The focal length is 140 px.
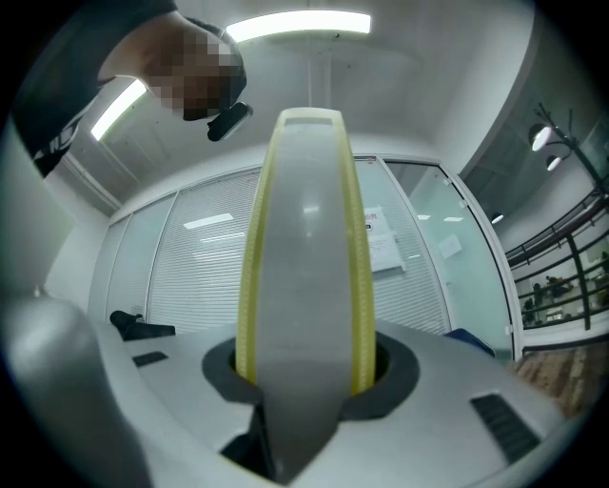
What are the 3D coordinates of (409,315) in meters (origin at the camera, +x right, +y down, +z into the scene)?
(0.577, 0.419, 0.678)

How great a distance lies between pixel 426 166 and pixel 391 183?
856mm

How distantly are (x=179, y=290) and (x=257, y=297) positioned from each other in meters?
1.209

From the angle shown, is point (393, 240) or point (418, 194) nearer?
point (393, 240)

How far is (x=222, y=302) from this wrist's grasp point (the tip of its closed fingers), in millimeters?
894

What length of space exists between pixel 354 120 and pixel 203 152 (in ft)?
7.431

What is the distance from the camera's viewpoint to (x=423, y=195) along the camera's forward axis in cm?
113.2

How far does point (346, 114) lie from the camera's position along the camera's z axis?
64.68 inches

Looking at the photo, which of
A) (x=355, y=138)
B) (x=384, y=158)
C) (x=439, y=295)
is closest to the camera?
(x=439, y=295)

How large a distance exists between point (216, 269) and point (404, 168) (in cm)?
201.2

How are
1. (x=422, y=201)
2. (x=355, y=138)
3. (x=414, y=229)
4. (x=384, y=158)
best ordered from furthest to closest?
(x=355, y=138), (x=384, y=158), (x=422, y=201), (x=414, y=229)

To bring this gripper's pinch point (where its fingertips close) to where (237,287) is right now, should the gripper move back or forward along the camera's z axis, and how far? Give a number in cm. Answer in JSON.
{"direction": "forward", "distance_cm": 69.4}

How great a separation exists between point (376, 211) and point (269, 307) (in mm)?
1082

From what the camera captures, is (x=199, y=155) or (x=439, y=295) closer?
(x=439, y=295)

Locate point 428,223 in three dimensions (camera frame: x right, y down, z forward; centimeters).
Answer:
(98.4, -16.4, 98.3)

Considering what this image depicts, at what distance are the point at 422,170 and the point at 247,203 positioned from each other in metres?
1.901

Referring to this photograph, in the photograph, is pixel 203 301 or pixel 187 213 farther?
pixel 187 213

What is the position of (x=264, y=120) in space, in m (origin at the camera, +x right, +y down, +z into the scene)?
(-0.591, -1.590, 1.478)

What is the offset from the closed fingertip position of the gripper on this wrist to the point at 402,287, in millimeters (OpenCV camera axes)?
(560, 210, 647)

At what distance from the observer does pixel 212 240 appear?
3.122ft

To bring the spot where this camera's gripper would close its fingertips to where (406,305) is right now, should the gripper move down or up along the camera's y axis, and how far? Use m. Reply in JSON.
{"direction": "down", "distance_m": 0.309}

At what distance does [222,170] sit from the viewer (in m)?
1.333

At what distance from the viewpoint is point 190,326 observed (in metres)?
0.688

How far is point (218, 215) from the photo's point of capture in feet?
3.460

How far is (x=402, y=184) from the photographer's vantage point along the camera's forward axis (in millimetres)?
1189

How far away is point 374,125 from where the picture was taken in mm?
1645

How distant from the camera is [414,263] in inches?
31.83
